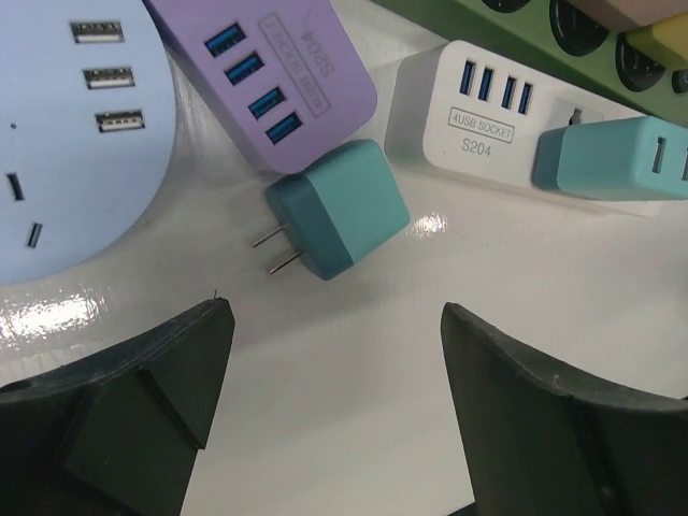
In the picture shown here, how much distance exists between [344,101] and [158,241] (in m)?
0.088

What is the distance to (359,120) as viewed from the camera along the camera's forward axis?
0.150 metres

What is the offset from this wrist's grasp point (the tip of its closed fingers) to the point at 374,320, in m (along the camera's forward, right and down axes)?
(0.058, 0.017, 0.013)

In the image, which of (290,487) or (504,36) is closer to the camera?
(504,36)

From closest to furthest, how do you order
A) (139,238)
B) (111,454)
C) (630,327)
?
(111,454), (139,238), (630,327)

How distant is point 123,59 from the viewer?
0.120 m

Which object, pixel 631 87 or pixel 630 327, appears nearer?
pixel 631 87

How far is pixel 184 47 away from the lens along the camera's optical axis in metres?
0.124

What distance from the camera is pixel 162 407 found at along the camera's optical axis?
0.096 m

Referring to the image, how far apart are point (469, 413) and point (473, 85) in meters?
0.123

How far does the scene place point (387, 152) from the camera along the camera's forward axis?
0.187 m

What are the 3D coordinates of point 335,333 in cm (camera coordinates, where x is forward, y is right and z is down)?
(20.1, -0.6, 3.4)

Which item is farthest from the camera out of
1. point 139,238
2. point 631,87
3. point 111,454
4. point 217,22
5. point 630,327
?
point 630,327

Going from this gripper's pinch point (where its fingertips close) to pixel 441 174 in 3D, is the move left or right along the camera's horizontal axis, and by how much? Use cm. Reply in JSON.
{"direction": "right", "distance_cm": 4.6}

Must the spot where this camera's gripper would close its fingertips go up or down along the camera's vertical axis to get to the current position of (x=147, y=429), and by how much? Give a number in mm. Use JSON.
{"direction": "down", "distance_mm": 19}

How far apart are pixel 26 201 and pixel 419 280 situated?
0.528 feet

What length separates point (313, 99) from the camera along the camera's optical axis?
0.142m

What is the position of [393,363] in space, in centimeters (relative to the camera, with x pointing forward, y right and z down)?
(21.9, 2.4, 5.3)

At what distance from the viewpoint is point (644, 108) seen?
20.8cm

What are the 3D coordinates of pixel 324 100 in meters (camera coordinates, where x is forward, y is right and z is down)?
(0.144, -0.008, -0.055)

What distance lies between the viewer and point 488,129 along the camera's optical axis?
0.172 m

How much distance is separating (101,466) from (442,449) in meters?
0.214

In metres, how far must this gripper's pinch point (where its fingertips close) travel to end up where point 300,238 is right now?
0.032

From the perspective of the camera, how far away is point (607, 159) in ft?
0.502

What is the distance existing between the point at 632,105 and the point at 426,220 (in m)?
0.119

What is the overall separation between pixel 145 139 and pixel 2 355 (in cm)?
9.7

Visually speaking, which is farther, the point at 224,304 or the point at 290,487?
the point at 290,487
